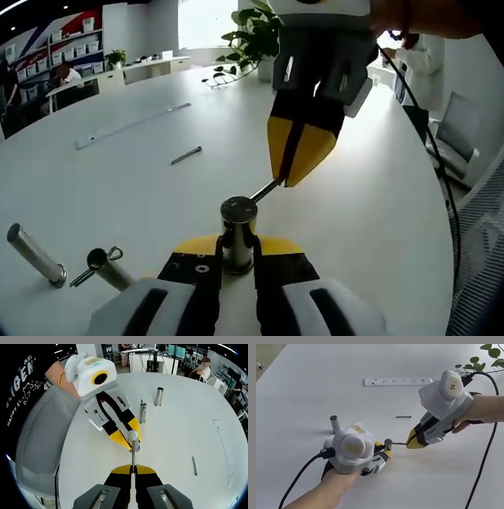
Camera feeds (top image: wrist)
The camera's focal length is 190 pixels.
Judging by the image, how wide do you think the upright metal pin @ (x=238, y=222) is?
1.8 cm
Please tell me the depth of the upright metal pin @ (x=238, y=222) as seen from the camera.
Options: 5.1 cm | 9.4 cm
9.4 cm
